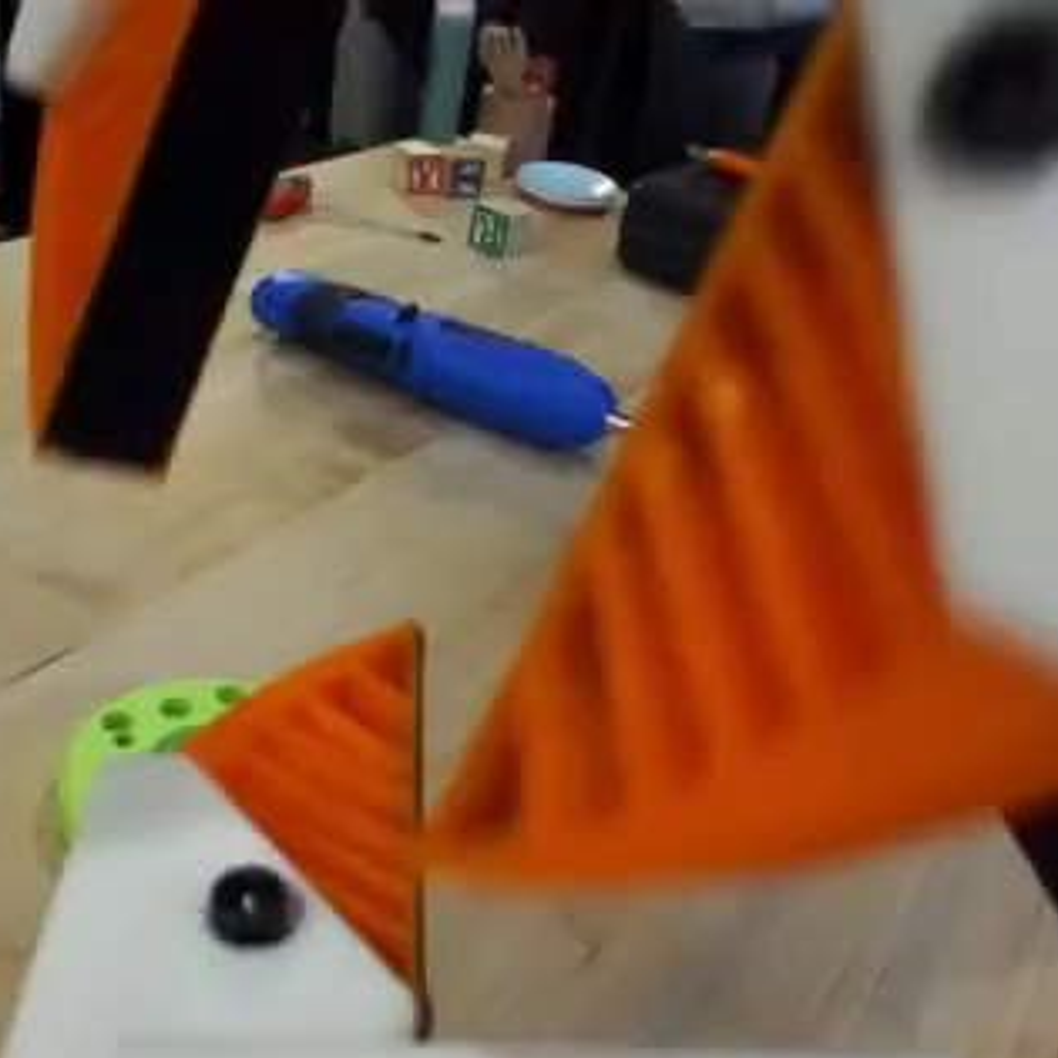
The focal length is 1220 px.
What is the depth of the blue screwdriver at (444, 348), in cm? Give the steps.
Real span ≈ 4.4 cm
Edge pixels: (425, 402), (455, 320)
Span in the image = √((455 - 425)² + (402 - 320)²) = 87 px
Distance from the camera = focal length · real span / span in the image = 1220 · 4.4 / 87 = 61.7 cm
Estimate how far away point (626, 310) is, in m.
0.798
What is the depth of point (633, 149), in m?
1.776
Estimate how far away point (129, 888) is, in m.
0.132
